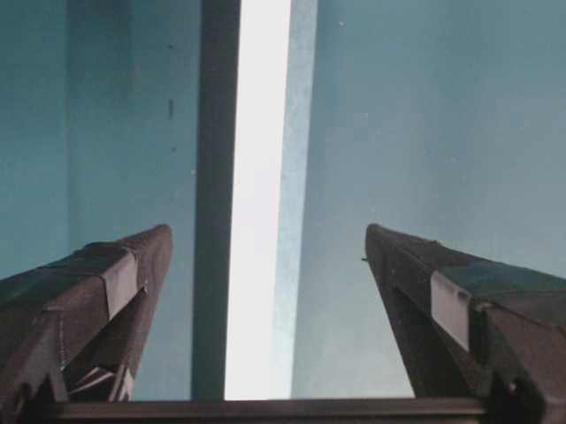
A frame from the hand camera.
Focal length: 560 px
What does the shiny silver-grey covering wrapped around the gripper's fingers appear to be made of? It appears to be made of adhesive tape.
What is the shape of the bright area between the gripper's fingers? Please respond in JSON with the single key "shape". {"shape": "long, narrow vertical strip"}
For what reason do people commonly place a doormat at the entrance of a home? People commonly place a doormat at the entrance so that dirt and moisture may be wiped from shoes before entering.
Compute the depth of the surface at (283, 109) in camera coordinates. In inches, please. That's 8.9 inches.
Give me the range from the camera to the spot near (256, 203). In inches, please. Depth: 9.2 inches.
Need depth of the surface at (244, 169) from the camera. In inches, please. Around 9.1 inches.
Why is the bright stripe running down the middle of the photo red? The bright stripe is not red; it is white.
